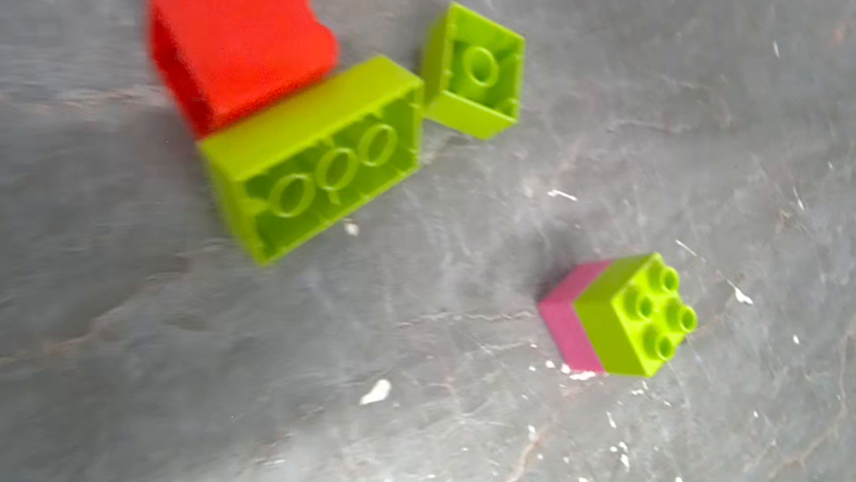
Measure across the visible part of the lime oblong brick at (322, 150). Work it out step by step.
Actual span ≈ 3.7 cm
Edges: (294, 94), (353, 210)
Span in the image = sqrt((353 - 294)^2 + (210 - 94)^2) = 130 px
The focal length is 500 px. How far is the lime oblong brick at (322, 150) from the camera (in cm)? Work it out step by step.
Depth = focal length * actual span / span in the image = 500 * 3.7 / 130 = 14.2 cm
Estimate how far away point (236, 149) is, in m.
0.131
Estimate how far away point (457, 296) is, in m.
0.193
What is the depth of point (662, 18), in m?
0.261
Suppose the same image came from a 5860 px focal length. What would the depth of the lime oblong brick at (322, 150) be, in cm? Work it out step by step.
Depth = focal length * actual span / span in the image = 5860 * 3.7 / 130 = 166.8 cm
